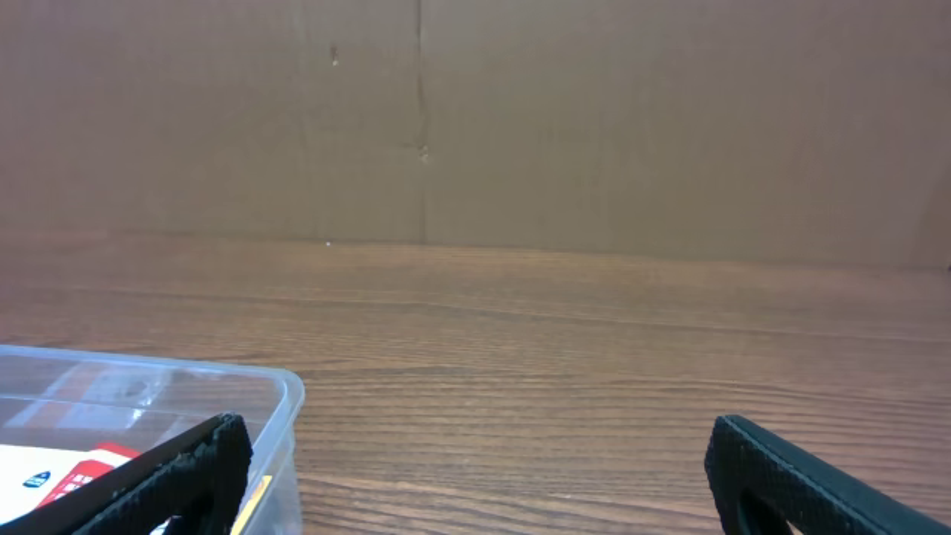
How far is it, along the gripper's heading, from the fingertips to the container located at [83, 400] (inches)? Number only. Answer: 5.6
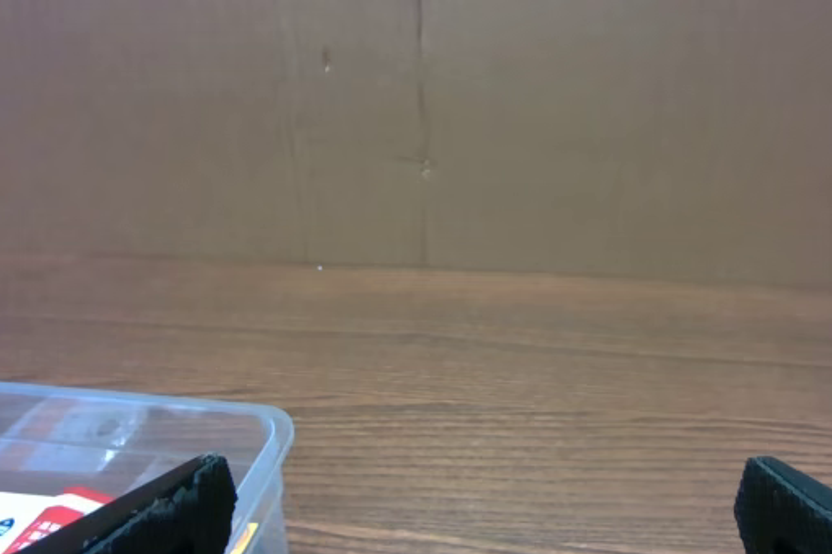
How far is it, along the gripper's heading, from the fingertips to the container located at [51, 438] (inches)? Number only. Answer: 5.6
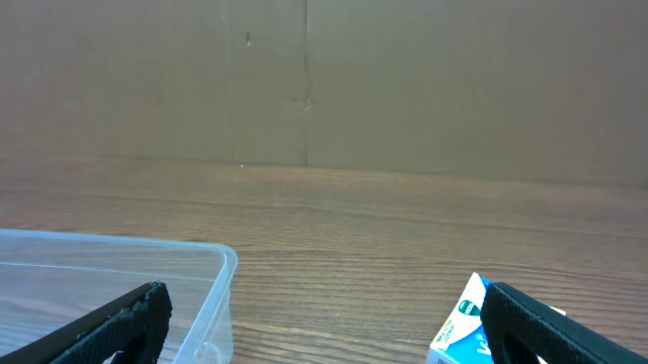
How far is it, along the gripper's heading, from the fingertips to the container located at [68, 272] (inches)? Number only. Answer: 6.0
